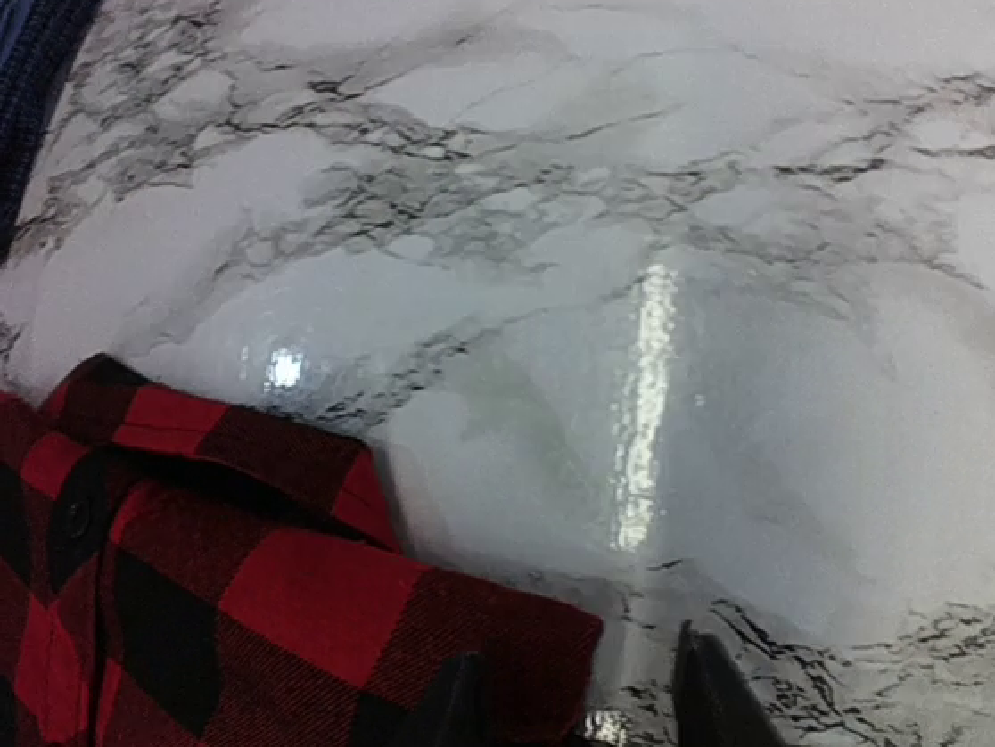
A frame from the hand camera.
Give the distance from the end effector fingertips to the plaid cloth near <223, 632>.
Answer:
0.077 m.
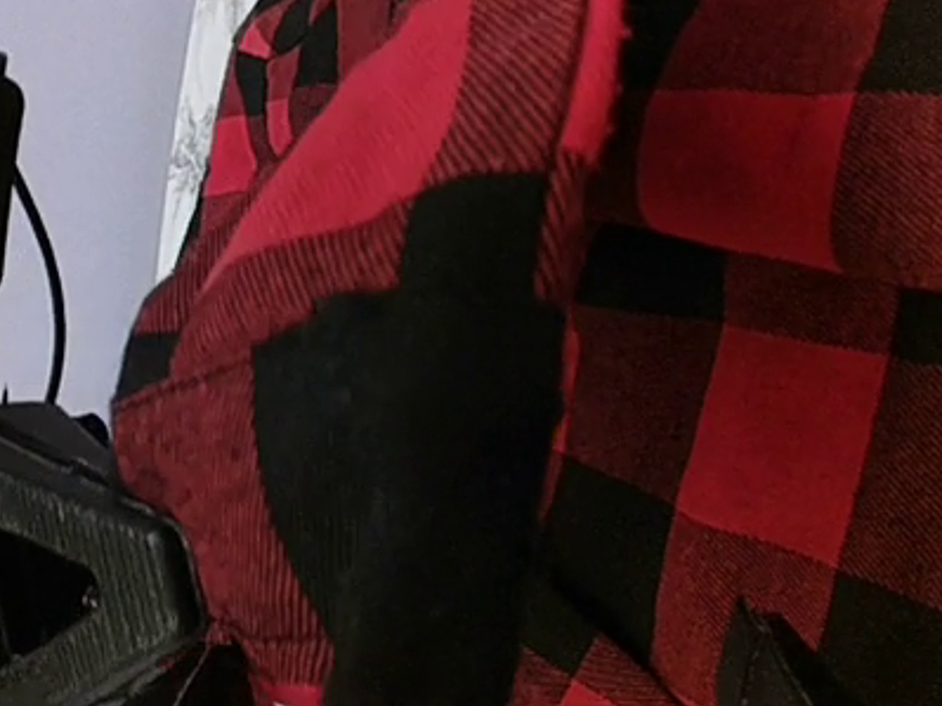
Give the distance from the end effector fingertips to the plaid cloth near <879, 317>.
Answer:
0.092 m.
